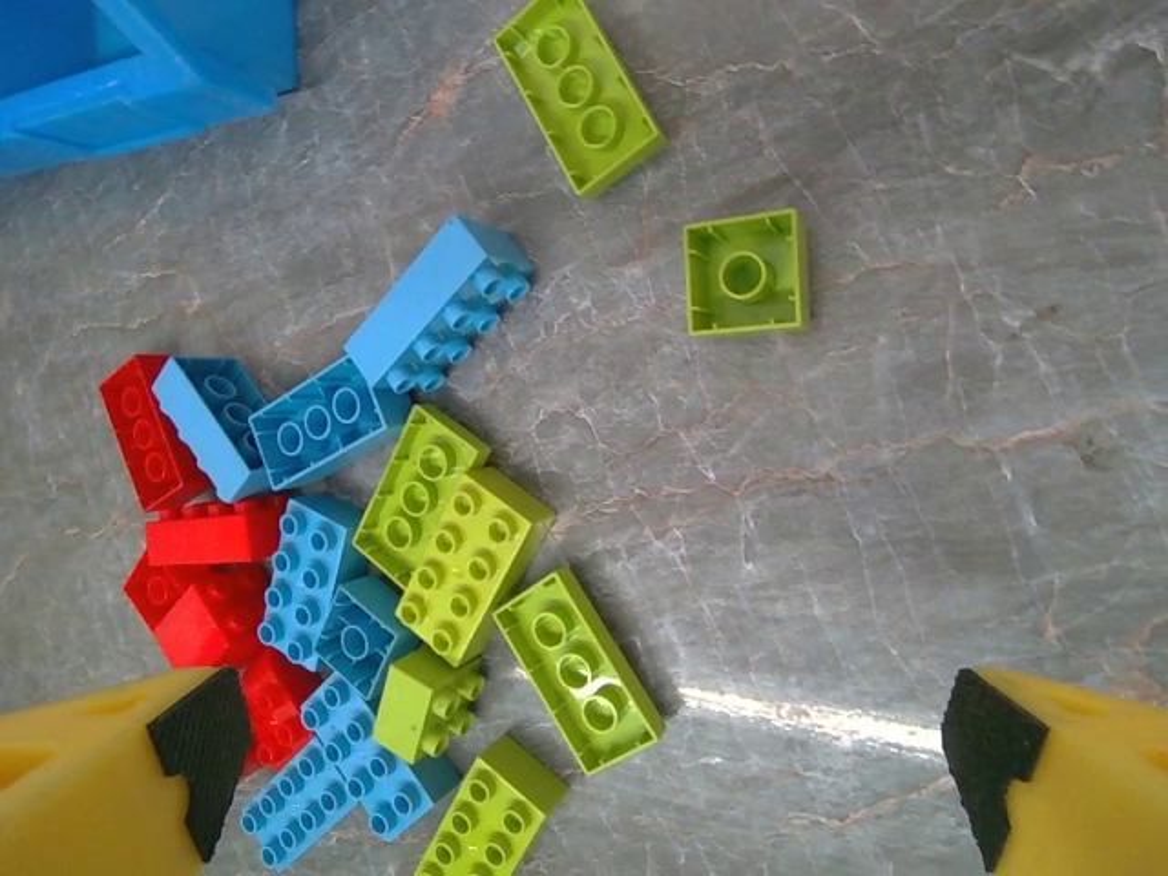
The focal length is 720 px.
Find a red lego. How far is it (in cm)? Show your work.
Location: (208, 533)
Edge pixels: (215, 503), (221, 563)
Apparent span = √((221 - 215)² + (563 - 503)²) = 60 px
True span ≈ 2.5 cm
Depth = focal length · true span / apparent span = 720 · 2.5 / 60 = 30.0 cm
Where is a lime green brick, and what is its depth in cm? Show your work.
Location: (749, 260)
Edge pixels: (686, 277), (807, 268)
Apparent span = √((807 - 686)² + (277 - 268)²) = 121 px
True span ≈ 3.3 cm
Depth = focal length · true span / apparent span = 720 · 3.3 / 121 = 19.6 cm
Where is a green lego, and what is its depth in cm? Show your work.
Location: (597, 126)
Edge pixels: (534, 116), (621, 65)
Apparent span = √((621 - 534)² + (116 - 65)²) = 101 px
True span ≈ 3.2 cm
Depth = focal length · true span / apparent span = 720 · 3.2 / 101 = 22.8 cm
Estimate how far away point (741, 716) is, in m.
0.230
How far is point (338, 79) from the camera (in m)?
0.282
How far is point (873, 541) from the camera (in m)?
0.210
